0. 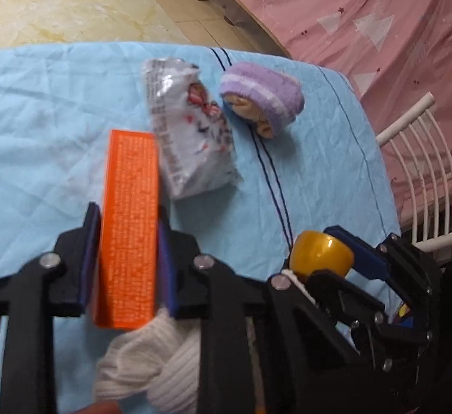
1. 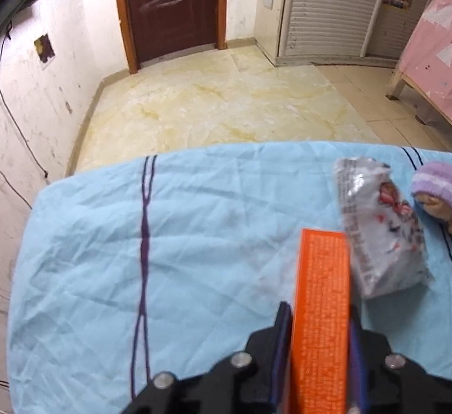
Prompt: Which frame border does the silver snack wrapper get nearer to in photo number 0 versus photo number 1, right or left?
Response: left

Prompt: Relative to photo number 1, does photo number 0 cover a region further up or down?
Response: down

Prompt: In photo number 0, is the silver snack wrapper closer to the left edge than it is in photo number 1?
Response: yes

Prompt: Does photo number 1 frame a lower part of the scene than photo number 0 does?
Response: no

